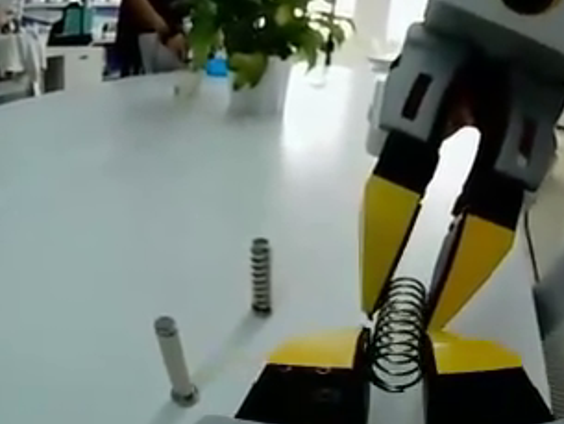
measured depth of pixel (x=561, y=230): 1815mm
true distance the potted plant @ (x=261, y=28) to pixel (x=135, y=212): 473mm
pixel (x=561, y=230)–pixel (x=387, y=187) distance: 2271mm
